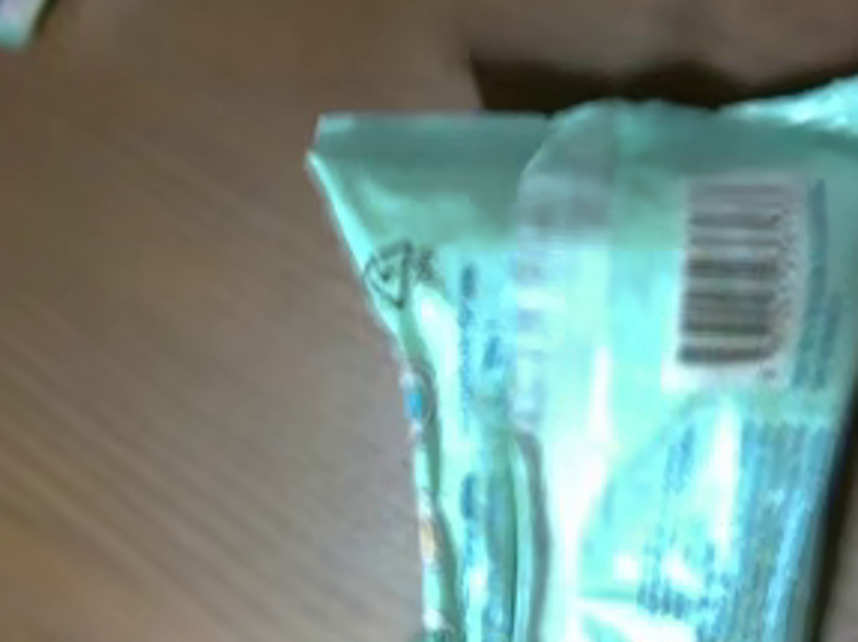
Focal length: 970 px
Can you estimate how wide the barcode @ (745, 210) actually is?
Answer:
14 mm
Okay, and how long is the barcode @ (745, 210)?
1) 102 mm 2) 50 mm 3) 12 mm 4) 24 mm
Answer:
4
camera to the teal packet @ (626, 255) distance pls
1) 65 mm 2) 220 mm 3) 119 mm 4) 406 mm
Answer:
3
